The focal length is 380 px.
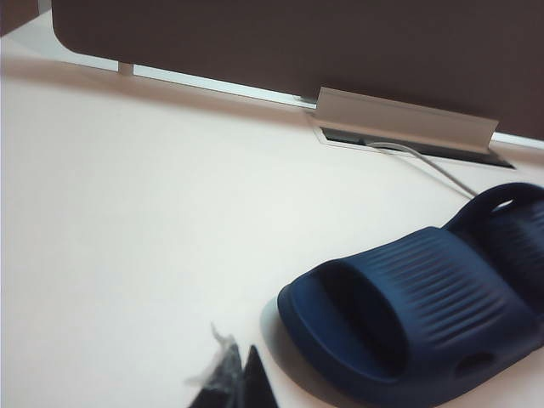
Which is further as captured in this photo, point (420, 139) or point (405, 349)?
point (420, 139)

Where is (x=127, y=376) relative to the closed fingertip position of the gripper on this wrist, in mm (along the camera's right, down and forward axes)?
(-79, 62, 131)

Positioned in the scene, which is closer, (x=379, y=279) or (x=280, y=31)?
(x=379, y=279)

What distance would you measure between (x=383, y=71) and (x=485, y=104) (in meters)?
0.23

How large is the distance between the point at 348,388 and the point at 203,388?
0.09m

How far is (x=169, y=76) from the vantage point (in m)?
0.67

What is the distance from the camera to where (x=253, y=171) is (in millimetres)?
471

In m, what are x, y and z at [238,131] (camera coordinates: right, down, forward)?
(-0.059, -0.107, 0.562)

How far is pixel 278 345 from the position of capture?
26.7 cm

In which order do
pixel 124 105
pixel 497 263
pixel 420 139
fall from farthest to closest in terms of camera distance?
pixel 420 139 → pixel 124 105 → pixel 497 263

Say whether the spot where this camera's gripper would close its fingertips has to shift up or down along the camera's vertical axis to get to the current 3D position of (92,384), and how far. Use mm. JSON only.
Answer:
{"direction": "down", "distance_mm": 63}

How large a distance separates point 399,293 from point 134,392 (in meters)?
0.17

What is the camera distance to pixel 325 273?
285 mm

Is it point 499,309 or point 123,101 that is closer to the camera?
point 499,309

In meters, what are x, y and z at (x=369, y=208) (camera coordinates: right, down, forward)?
(0.107, 0.004, 0.458)

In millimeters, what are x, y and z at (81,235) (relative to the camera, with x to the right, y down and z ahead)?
(-159, 25, 312)

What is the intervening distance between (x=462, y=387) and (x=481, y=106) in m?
0.66

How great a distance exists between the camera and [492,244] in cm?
32.1

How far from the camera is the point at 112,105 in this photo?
532mm

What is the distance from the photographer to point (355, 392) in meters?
0.23

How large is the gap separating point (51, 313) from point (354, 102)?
1.893ft

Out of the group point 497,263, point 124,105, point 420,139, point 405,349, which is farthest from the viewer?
point 420,139

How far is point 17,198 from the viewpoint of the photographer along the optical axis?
0.33 m

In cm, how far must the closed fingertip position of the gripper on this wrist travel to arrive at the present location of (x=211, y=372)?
16.2

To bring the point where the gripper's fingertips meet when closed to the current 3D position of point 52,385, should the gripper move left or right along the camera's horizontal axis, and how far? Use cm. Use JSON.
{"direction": "left", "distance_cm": 11.5}

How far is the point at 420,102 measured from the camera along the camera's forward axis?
738mm

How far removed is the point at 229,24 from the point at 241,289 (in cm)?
47.1
